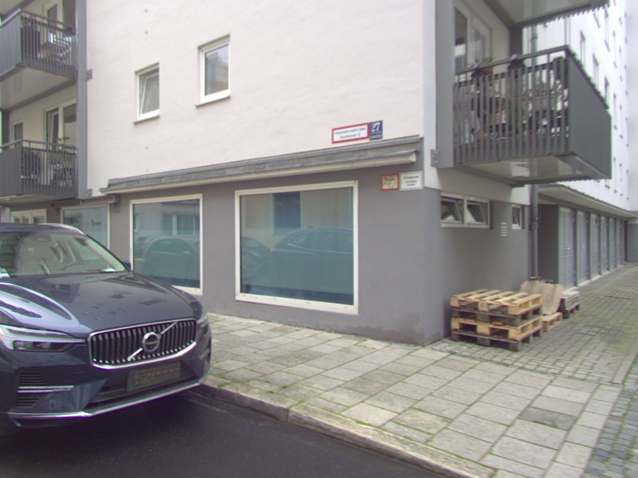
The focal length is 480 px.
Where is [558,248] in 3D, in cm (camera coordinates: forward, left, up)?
(1257, -591, -22)

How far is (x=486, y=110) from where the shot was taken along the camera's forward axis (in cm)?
666

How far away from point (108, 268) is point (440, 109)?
4.39 m

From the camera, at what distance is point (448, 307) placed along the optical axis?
6.55 m

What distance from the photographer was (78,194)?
34.6 ft

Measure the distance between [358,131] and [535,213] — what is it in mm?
5252

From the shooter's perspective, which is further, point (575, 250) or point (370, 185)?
point (575, 250)

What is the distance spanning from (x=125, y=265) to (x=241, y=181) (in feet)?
10.3

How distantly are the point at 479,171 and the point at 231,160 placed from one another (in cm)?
390

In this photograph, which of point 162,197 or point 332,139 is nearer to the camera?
point 332,139

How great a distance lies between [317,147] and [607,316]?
609 centimetres

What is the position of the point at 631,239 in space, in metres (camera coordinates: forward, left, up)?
(27.47, -16.63, 0.01)

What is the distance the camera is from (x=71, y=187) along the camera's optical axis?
1048 centimetres

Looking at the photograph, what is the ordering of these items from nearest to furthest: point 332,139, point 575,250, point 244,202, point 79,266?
point 79,266 < point 332,139 < point 244,202 < point 575,250

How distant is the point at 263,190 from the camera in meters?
7.42

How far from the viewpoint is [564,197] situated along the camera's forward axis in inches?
480

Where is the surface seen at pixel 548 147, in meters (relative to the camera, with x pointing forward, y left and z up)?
(5.58, -2.54, 0.99)

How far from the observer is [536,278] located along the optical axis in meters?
9.61

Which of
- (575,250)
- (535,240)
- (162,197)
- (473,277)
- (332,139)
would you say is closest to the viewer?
(332,139)

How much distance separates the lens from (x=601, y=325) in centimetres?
810

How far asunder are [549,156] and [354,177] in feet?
7.67

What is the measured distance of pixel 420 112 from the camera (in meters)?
5.96

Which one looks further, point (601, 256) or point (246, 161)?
point (601, 256)
